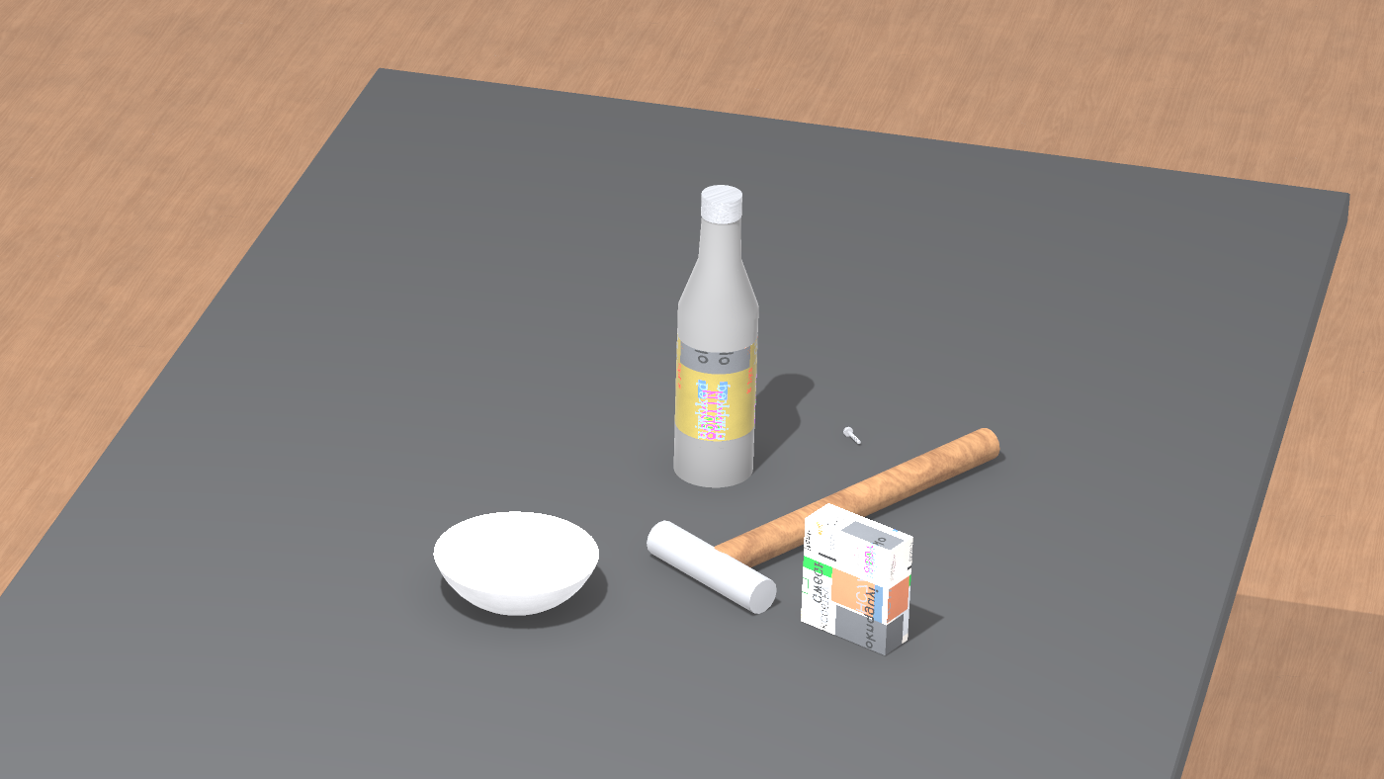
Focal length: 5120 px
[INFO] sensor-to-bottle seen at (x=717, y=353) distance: 3.79 m
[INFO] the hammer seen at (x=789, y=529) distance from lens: 3.74 m
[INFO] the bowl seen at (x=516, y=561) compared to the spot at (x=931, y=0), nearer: The bowl seen at (x=516, y=561)
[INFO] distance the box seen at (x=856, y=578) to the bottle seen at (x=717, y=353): 0.25 m
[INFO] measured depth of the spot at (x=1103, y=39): 6.62 m
